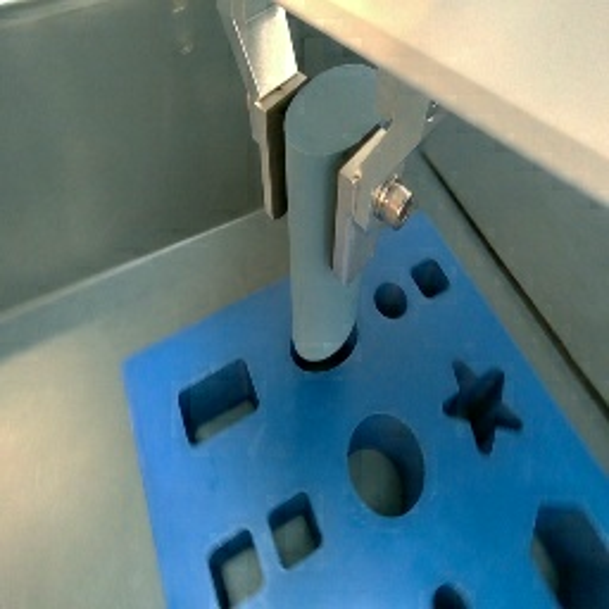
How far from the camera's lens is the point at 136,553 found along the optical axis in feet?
0.742

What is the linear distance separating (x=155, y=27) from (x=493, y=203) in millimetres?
291

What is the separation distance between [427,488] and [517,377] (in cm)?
8.3

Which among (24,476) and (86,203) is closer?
(24,476)

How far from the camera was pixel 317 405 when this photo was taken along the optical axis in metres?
0.217

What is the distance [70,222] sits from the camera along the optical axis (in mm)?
283

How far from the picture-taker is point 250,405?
26.4 centimetres

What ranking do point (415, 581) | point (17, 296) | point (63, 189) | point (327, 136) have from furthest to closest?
point (17, 296)
point (63, 189)
point (415, 581)
point (327, 136)

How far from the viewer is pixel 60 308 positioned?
0.986 feet

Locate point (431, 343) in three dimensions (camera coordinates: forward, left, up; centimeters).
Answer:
(23.6, -8.5, -1.9)

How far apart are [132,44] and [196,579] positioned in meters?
0.248

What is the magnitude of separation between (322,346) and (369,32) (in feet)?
0.427

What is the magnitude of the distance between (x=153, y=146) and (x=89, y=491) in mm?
190

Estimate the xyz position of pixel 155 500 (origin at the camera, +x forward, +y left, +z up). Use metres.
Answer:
(0.193, 0.074, -0.077)

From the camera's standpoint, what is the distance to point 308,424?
21.2 cm

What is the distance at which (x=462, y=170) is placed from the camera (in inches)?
13.78

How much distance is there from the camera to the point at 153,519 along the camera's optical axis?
189 mm

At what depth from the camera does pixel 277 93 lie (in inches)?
5.04

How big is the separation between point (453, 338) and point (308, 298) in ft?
0.394

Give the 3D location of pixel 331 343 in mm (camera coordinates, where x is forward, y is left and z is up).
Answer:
(191, -18, -15)

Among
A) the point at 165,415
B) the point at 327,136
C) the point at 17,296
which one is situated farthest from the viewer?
the point at 17,296

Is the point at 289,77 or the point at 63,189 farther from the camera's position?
the point at 63,189

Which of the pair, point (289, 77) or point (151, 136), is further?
point (151, 136)
